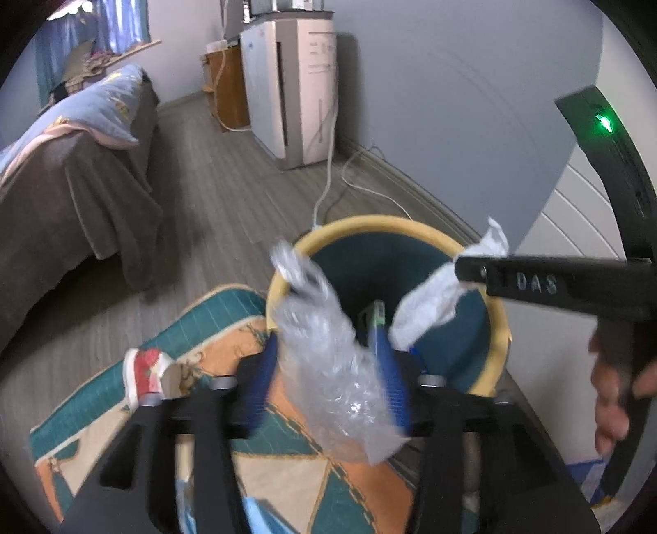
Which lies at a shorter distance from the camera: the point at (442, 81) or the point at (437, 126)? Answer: the point at (442, 81)
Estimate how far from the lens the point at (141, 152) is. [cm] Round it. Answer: 75 cm
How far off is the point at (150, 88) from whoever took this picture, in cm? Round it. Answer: 114 cm
